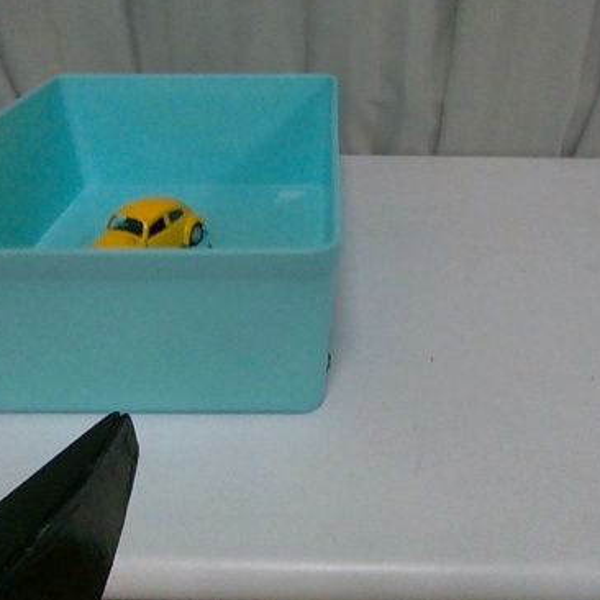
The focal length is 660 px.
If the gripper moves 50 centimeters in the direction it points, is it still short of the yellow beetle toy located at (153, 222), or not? No.
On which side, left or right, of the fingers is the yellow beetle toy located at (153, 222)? Left.
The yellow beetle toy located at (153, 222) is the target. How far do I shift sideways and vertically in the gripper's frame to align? 13.9 centimeters left / 13.7 centimeters down.
